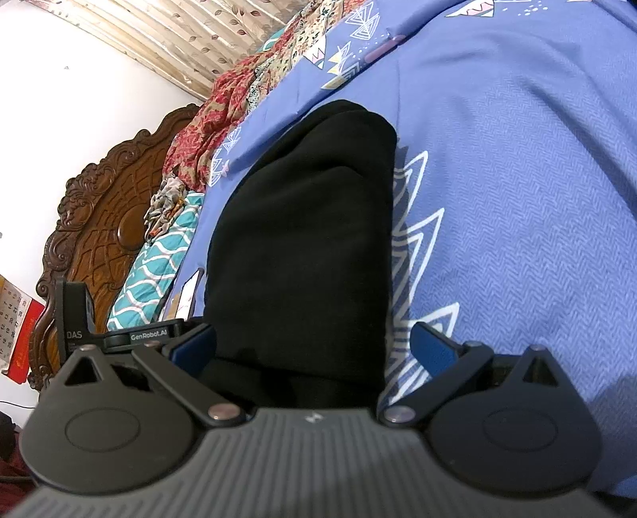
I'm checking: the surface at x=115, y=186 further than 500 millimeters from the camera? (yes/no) yes
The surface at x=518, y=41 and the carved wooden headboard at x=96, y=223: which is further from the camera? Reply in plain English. the carved wooden headboard at x=96, y=223
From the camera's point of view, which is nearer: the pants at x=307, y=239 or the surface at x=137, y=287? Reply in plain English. Looks like the pants at x=307, y=239.
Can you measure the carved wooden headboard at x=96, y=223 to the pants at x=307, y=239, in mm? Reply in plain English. Approximately 1236 millimeters.
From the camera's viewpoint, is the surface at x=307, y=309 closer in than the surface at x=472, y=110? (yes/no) yes
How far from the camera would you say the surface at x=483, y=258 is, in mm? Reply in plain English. Close to 121 millimeters.
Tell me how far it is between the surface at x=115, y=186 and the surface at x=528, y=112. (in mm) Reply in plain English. I get 1410 millimeters.
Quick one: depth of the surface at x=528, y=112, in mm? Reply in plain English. Roughly 120 millimeters from the viewpoint.
